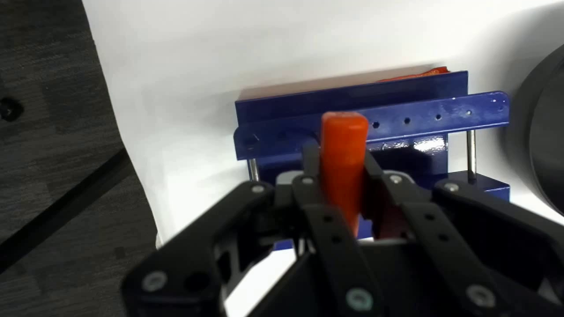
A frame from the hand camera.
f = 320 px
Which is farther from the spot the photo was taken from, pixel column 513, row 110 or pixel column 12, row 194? pixel column 12, row 194
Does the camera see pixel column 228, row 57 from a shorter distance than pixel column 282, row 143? No.
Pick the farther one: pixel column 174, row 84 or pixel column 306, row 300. pixel column 174, row 84
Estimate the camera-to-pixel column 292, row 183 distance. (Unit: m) 0.128
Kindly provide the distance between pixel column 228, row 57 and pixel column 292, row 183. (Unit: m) 0.190
